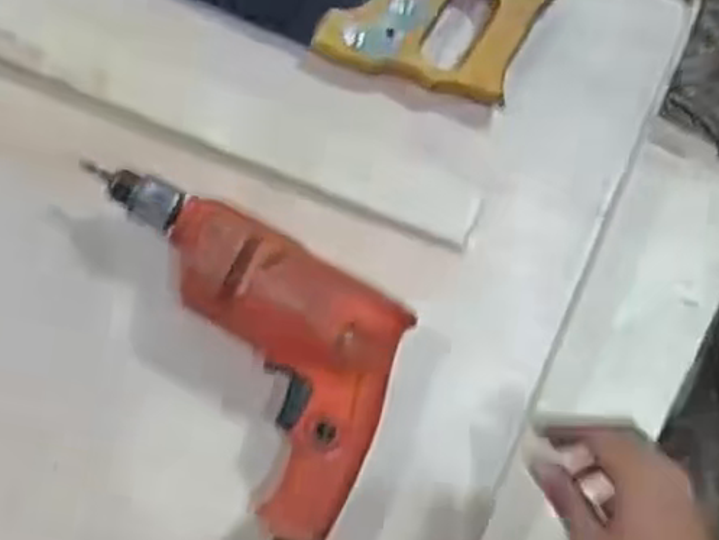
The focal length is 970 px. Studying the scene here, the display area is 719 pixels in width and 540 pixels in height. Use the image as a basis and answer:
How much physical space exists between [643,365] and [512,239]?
5.52 inches

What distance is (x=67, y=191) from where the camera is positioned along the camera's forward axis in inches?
25.37

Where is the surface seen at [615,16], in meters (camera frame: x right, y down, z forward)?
(0.176, -0.175, 0.707)

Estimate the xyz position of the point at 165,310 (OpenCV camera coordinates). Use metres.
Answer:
(-0.134, 0.028, 0.656)

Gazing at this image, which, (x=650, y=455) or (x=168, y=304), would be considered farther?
(x=168, y=304)

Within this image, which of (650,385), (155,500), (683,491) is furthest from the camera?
(650,385)

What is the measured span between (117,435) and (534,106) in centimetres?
36.5

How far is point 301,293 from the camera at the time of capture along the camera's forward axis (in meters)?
0.599

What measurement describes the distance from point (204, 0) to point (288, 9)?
0.192 feet

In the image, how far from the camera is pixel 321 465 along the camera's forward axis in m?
0.600

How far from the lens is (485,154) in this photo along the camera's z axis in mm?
689

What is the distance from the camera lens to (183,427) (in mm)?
643

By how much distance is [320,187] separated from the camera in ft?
2.245

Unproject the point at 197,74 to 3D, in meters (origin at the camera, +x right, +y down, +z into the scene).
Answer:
(-0.113, -0.135, 0.671)

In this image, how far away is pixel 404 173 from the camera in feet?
2.250

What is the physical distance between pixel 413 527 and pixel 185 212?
258 mm

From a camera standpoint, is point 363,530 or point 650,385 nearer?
point 363,530

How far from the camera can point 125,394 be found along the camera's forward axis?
2.118 ft

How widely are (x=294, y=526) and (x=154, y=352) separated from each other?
0.508ft

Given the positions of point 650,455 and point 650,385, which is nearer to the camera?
point 650,455

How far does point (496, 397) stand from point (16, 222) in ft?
1.142

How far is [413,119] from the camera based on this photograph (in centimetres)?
68.6

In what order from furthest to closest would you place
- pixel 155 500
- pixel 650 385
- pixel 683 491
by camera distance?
pixel 650 385 > pixel 155 500 > pixel 683 491
